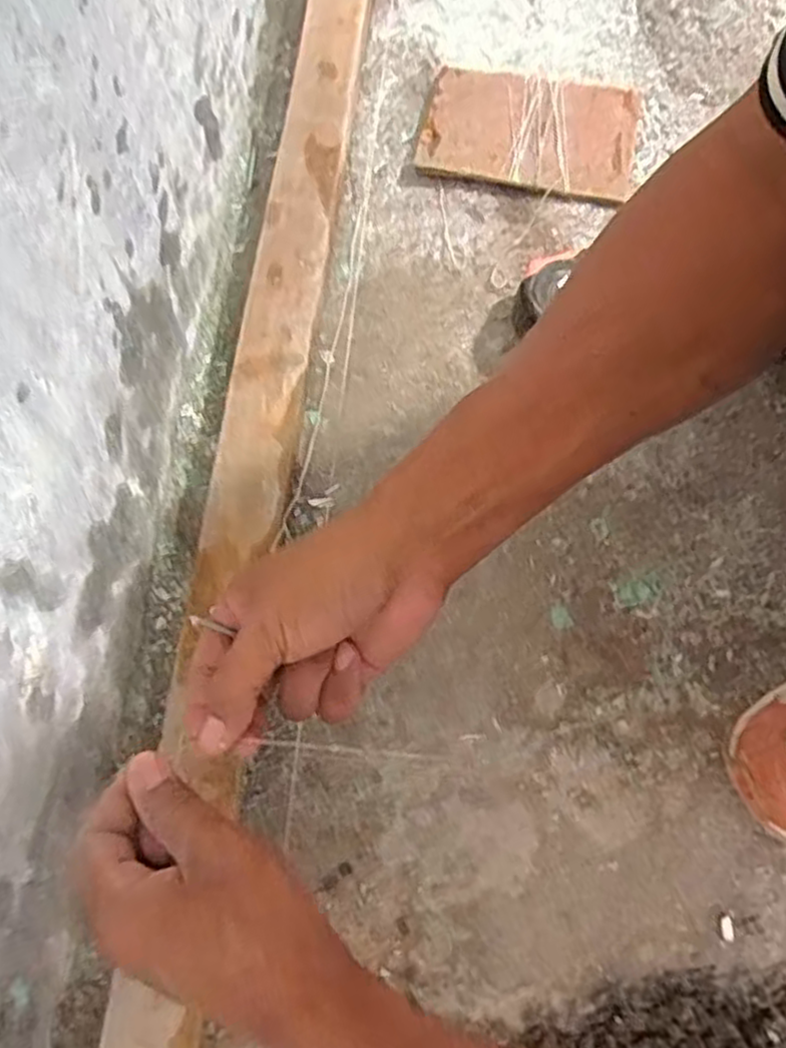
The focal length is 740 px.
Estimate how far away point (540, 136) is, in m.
0.63
